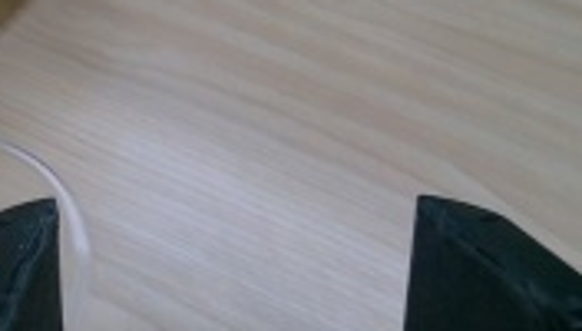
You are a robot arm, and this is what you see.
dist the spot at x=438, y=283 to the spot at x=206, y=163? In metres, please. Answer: 0.178 m
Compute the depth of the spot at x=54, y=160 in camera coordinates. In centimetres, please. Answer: 26.1 cm
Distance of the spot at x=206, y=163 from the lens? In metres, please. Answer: 0.266 m
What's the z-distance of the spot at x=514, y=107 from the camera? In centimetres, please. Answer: 29.3 cm
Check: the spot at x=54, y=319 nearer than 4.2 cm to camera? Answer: no
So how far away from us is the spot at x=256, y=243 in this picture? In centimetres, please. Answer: 24.8 cm
